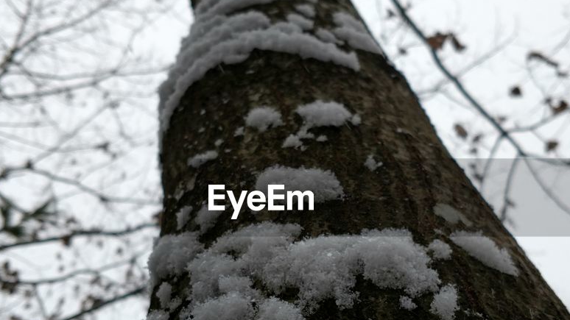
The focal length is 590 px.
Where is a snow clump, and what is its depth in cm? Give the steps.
Pixel: (485, 251)
Opposite edges: (454, 232), (516, 271)
Size in pixels = sqrt((516 - 454)**2 + (271 - 232)**2) = 73 px
Real size ~ 4.0 cm
Depth = focal length * real size / size in pixels = 590 * 4.0 / 73 = 32.3 cm
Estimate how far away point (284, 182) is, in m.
0.35
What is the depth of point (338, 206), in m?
0.33
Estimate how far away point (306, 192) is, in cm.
34.4
